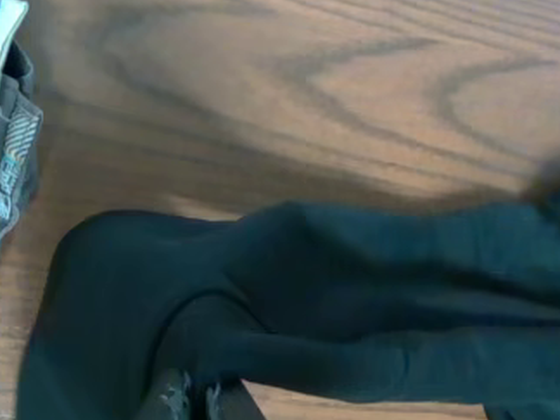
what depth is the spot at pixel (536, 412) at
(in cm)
30.4

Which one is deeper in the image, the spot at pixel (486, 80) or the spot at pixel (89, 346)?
spot at pixel (486, 80)

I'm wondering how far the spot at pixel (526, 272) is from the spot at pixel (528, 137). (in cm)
9.0

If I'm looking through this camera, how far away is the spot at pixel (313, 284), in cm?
27.7

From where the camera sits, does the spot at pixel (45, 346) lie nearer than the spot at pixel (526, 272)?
yes

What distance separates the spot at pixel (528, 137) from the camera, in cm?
36.5

